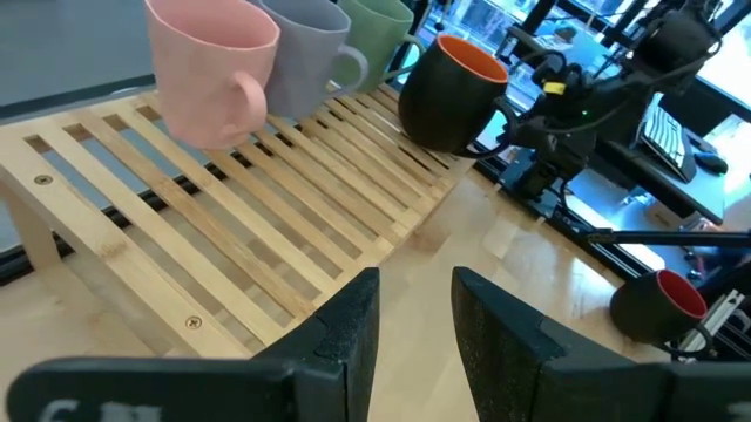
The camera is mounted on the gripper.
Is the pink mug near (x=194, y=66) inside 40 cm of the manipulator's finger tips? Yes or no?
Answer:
Yes
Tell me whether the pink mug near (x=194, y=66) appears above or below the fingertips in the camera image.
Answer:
Above
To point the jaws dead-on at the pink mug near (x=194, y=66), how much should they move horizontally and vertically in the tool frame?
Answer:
13.5 cm to the left; 6.3 cm up
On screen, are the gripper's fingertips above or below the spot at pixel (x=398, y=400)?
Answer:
Above
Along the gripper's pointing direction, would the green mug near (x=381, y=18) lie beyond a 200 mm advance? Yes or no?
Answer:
Yes
